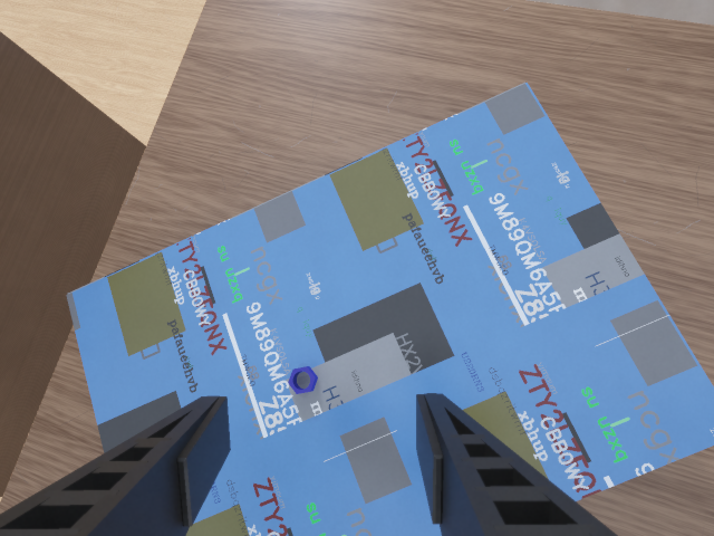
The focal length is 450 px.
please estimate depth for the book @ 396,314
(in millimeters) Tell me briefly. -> In camera coordinates, the book @ 396,314 has a depth of 178 millimetres.
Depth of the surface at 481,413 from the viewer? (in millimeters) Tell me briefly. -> Measured from the camera, the surface at 481,413 is 165 millimetres away.
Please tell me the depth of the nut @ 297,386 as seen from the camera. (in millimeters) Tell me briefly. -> Looking through the camera, the nut @ 297,386 is about 175 millimetres away.
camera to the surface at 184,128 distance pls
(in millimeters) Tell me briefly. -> The camera is separated from the surface at 184,128 by 251 millimetres.
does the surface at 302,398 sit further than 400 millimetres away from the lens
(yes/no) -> No.
